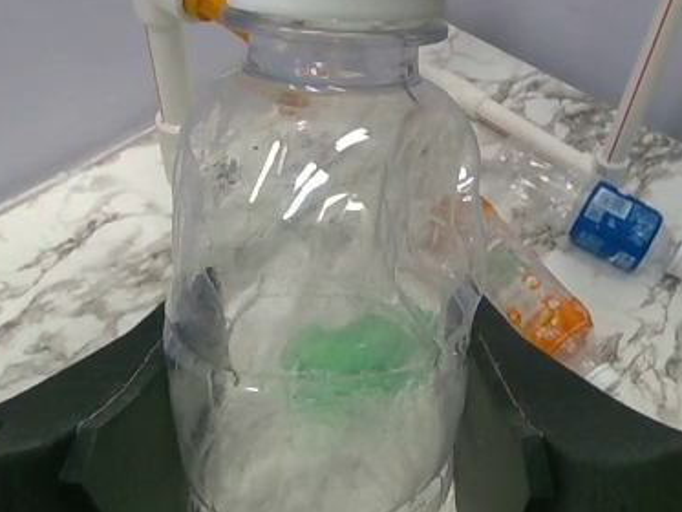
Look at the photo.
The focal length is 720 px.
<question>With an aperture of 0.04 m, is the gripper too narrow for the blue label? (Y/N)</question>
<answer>Y</answer>
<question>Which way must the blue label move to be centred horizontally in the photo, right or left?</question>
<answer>left</answer>
